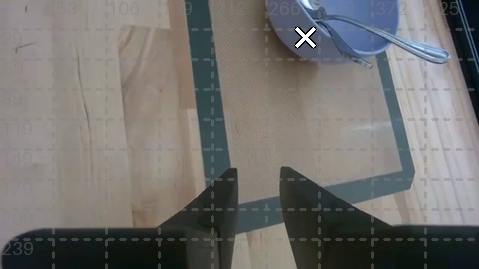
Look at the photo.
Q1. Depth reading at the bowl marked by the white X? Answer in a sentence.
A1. From the viewpoint of this photo, the bowl marked by the white X is 8.5 inches away.

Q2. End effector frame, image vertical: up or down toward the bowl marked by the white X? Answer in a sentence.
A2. To point straight at the bowl marked by the white X, the robot's hand shifts in its camera picture up.

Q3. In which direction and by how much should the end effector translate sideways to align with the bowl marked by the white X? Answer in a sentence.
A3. The side-to-side move that centers the gripper on the bowl marked by the white X is 2.0 inches right.

